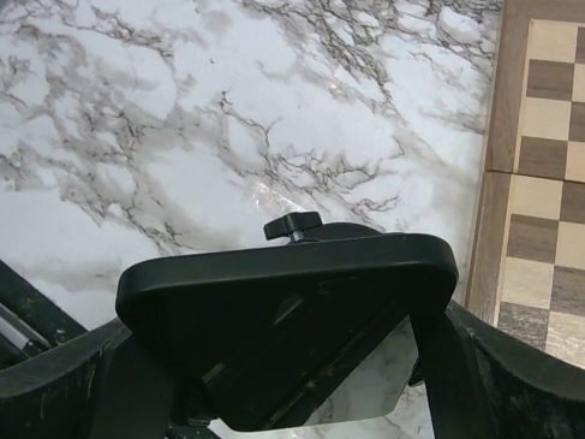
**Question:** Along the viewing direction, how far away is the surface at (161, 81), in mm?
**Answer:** 418

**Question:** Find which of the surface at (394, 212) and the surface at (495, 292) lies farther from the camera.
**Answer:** surface at (394, 212)

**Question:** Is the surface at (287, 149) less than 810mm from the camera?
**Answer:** yes

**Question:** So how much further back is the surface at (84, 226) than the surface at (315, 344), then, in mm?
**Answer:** 289

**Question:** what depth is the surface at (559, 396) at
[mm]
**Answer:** 61

